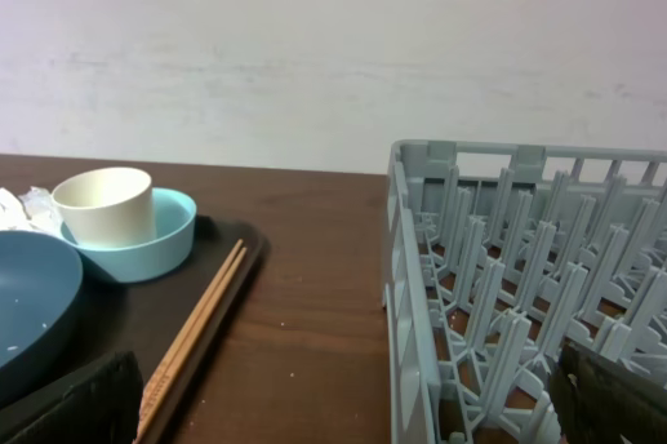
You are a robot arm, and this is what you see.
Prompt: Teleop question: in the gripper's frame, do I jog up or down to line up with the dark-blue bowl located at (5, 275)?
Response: You'd move down.

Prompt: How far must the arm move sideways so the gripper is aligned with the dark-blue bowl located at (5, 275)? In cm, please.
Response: 29.2 cm to the left, roughly.

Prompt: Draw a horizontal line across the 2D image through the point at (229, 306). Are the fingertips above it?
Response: No.

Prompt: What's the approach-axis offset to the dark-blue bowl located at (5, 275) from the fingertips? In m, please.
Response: Roughly 0.238 m.

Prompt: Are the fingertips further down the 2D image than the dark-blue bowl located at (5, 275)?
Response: Yes.

